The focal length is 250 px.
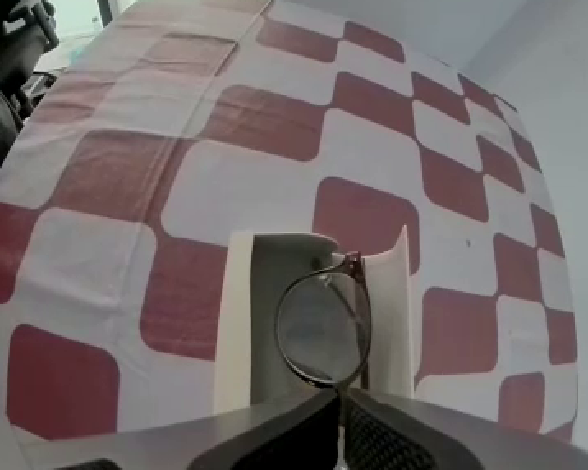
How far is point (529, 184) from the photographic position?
0.242m

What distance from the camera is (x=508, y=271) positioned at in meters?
0.181

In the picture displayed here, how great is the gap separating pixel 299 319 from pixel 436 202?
0.498 ft

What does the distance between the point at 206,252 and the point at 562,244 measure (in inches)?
16.62

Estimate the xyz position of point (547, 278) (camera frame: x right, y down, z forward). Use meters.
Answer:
(0.288, 0.043, 0.191)

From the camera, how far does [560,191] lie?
54.5cm

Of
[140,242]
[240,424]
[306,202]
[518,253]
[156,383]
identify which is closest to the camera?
[240,424]

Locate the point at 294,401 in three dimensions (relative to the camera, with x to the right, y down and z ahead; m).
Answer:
(-0.002, 0.069, 0.090)

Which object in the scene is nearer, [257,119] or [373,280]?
[373,280]

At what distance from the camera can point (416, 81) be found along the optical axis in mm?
258

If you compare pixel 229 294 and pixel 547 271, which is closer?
pixel 229 294

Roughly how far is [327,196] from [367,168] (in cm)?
4.6

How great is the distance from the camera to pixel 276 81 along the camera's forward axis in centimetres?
20.8

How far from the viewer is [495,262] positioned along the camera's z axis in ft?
0.596

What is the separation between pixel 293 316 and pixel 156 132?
160 mm

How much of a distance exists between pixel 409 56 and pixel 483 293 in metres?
0.317

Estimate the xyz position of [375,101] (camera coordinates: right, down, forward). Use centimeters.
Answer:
(7.5, -13.4, 22.4)

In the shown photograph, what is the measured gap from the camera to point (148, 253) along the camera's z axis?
0.140 m

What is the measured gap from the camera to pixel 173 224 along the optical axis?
0.488 feet

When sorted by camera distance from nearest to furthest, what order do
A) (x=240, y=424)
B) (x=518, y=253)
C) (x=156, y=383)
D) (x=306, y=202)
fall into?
(x=240, y=424)
(x=156, y=383)
(x=306, y=202)
(x=518, y=253)

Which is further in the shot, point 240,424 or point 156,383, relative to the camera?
point 156,383

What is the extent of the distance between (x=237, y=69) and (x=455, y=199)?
0.229 m

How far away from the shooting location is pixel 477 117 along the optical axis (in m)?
0.264
